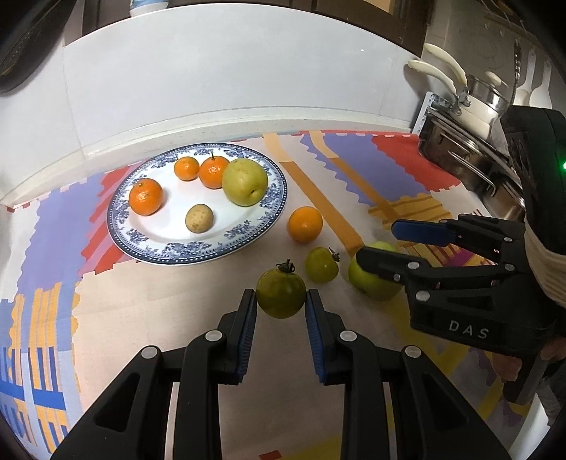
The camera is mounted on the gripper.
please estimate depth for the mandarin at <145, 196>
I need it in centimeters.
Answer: 19.4 cm.
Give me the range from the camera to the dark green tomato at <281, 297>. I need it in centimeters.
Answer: 10.9 cm.
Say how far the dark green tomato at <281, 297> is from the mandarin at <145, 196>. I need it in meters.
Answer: 0.182 m.
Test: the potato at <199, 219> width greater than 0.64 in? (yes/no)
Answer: Yes.
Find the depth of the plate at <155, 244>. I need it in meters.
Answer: 0.180 m.
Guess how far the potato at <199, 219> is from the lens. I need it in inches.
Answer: 7.4 in.
